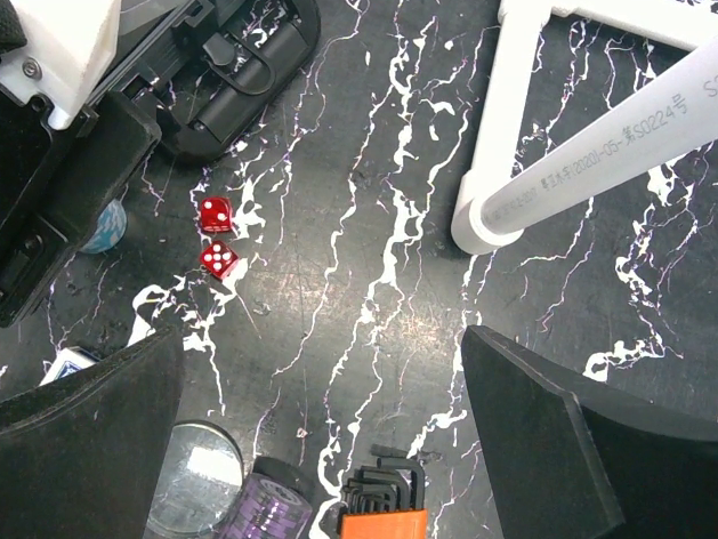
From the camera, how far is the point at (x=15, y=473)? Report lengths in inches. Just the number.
2.6
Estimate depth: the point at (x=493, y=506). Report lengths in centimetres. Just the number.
30.7
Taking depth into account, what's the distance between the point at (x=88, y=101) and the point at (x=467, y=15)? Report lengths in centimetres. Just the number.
28.6
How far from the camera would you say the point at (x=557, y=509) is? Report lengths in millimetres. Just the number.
91
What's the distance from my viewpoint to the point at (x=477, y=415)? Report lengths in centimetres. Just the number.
13.7
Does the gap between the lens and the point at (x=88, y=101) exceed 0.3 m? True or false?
False
